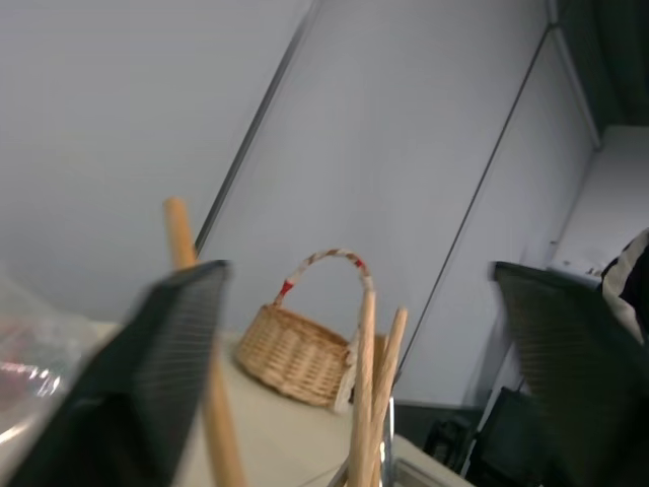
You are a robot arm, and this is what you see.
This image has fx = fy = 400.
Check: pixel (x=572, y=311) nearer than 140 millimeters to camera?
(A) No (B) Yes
B

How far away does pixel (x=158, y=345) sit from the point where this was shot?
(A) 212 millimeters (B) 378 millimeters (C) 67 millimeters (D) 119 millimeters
C

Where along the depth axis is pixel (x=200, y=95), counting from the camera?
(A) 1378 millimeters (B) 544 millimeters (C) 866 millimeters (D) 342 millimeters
C

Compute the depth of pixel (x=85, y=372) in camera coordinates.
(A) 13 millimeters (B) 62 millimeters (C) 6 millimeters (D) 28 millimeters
B

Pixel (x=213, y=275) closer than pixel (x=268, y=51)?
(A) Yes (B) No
A

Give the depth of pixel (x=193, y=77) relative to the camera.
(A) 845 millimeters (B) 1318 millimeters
A

